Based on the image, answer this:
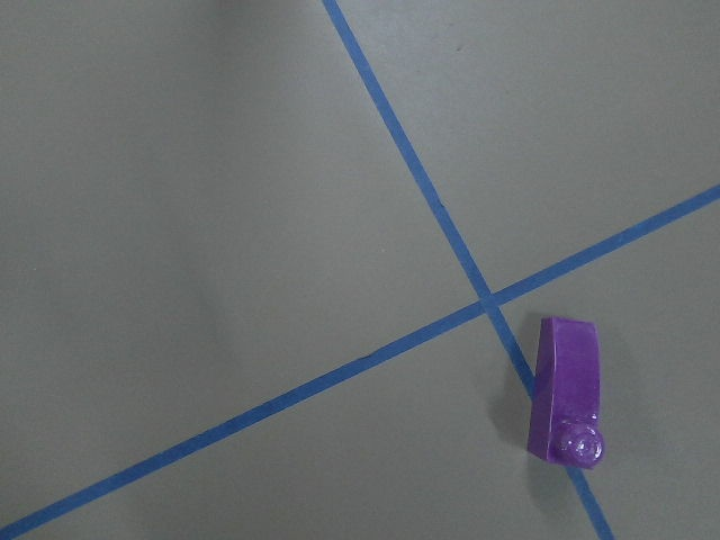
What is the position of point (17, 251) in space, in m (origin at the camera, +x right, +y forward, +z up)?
(-0.256, 0.390, 0.016)

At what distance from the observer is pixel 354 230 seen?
0.388 meters

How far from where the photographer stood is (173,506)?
36.3cm

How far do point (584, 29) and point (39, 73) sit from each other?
42.8cm

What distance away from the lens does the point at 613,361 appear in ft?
1.218

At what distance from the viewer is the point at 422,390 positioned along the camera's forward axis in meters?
0.371

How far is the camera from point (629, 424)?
0.365m

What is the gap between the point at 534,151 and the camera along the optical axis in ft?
1.294

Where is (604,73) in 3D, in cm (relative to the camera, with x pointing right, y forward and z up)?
(18.8, 40.2, 15.4)

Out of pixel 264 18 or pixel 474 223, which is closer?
pixel 474 223

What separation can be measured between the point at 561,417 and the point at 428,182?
0.187 metres

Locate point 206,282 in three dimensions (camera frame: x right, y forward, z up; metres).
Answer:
(-0.113, 0.384, -0.007)

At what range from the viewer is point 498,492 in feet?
1.182

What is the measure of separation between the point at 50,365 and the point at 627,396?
41.3 cm

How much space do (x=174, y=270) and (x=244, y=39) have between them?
0.619 ft

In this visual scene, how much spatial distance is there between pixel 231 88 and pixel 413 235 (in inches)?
7.16

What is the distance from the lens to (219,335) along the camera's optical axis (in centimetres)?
37.9

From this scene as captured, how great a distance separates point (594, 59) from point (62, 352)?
17.95 inches

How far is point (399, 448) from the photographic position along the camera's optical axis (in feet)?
1.199
